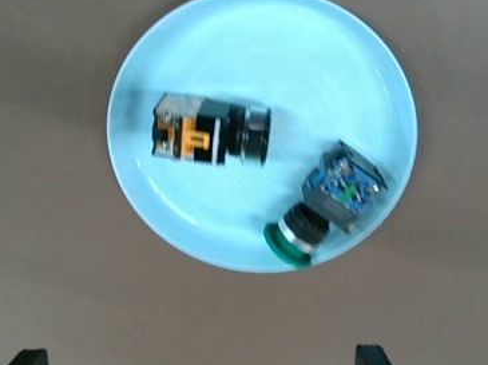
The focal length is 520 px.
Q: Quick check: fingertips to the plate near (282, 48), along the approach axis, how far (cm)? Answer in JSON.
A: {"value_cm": 14.7}
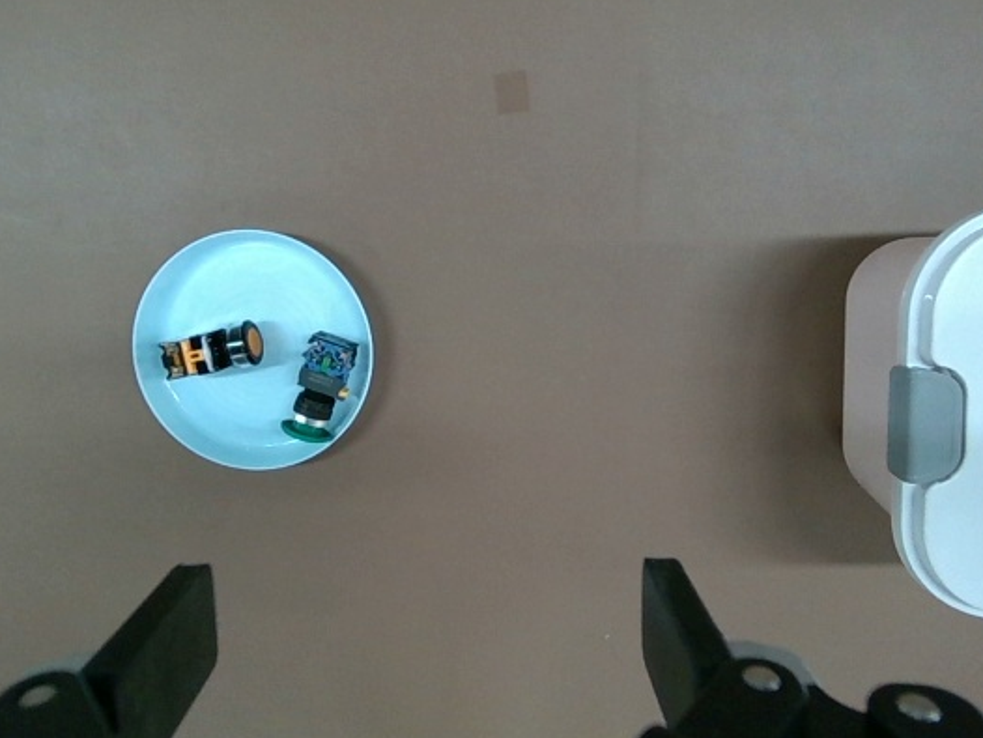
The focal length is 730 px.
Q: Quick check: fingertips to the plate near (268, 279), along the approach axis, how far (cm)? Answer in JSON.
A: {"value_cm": 39.6}
